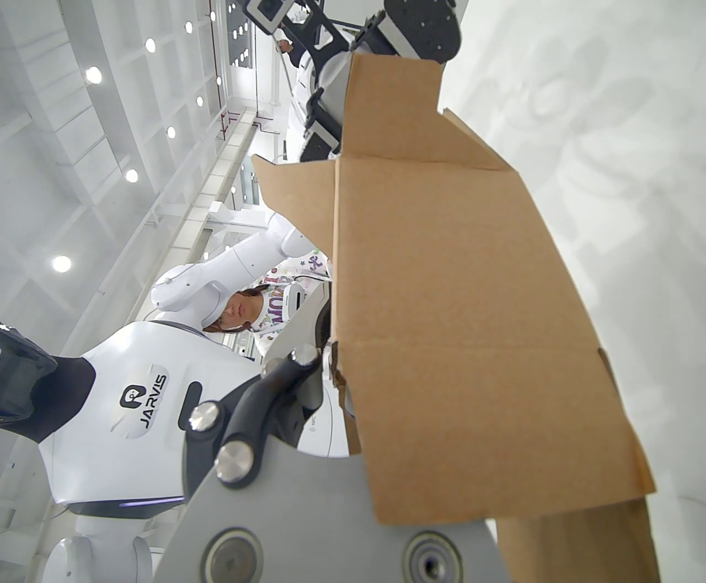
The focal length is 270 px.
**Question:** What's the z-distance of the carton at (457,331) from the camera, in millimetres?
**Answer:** 69 mm.

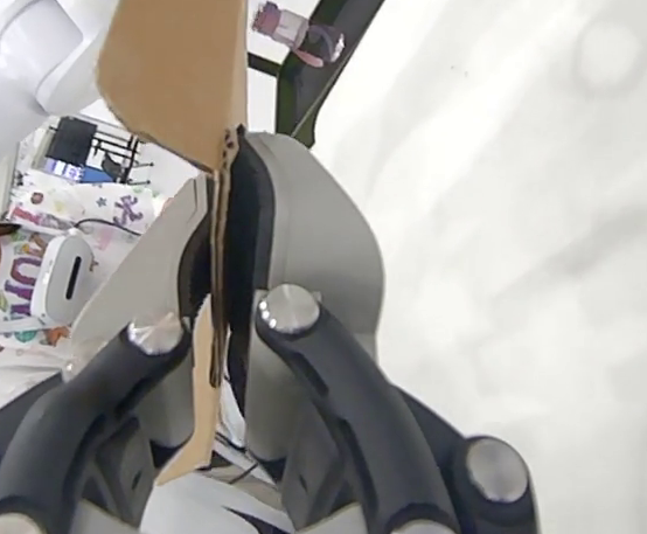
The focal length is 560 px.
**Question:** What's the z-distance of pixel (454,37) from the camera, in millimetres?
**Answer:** 474 mm.

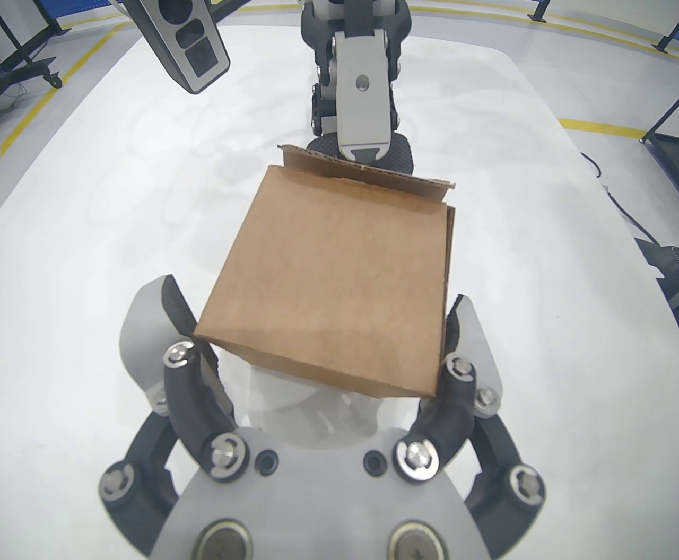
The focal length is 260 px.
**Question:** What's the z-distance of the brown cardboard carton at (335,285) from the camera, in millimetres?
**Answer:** 94 mm.

